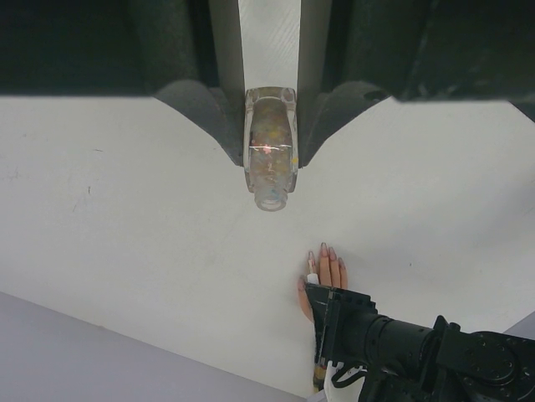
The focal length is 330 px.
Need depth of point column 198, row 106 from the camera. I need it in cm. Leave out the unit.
8.2

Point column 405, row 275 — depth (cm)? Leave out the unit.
57.2

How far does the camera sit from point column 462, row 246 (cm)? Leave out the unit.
54.1

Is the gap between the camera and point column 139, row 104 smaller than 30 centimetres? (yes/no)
No

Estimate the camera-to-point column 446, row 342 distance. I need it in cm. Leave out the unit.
29.7

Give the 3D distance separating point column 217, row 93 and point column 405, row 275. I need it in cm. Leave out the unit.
58.4

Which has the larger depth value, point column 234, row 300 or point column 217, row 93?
point column 234, row 300

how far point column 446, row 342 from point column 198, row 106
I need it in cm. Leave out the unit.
32.2

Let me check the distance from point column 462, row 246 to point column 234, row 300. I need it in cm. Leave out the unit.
40.3

